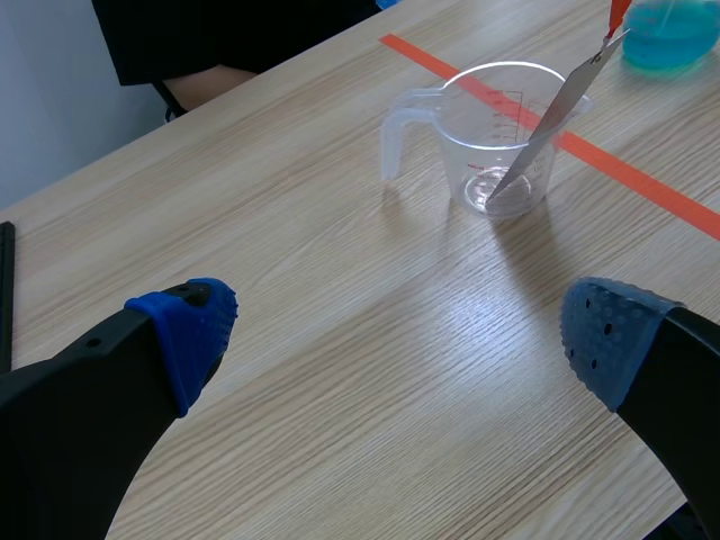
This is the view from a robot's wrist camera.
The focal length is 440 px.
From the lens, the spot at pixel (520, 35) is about 19.4 inches away.
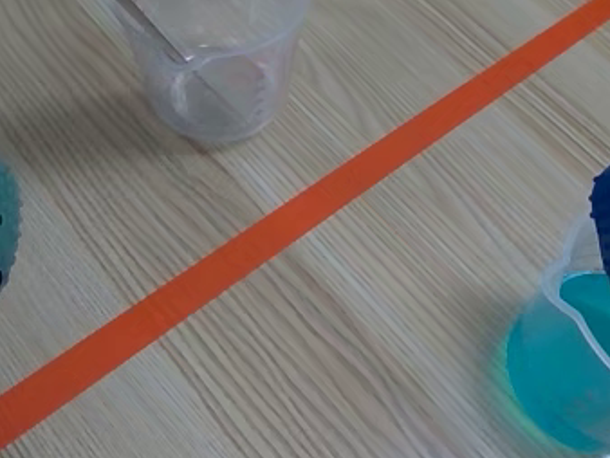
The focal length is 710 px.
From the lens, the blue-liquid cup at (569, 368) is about 10.7 inches away.
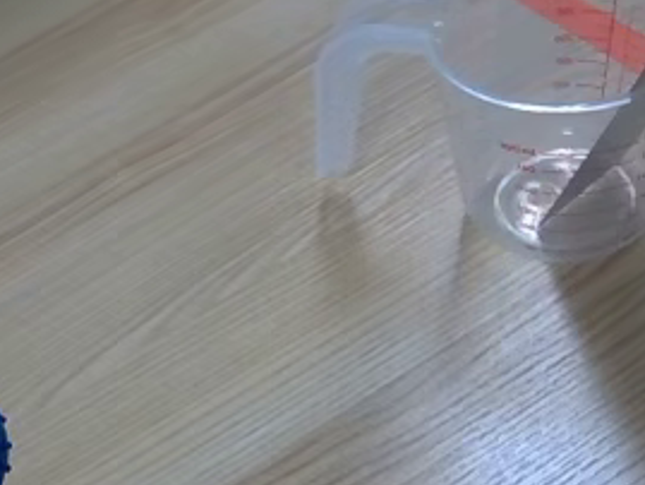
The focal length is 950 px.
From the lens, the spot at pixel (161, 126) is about 18.1 inches away.
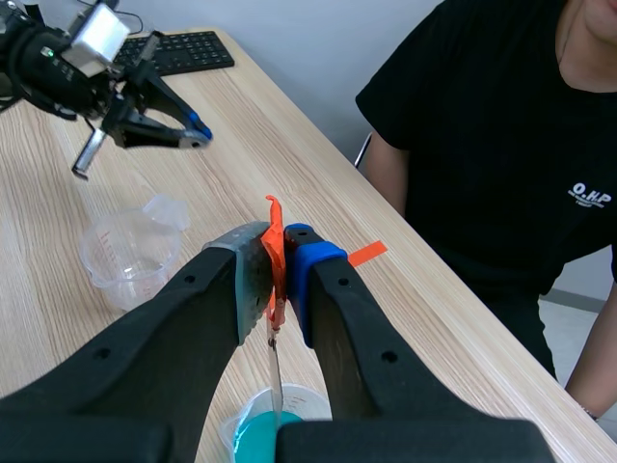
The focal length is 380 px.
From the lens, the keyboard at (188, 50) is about 29.4 inches away.
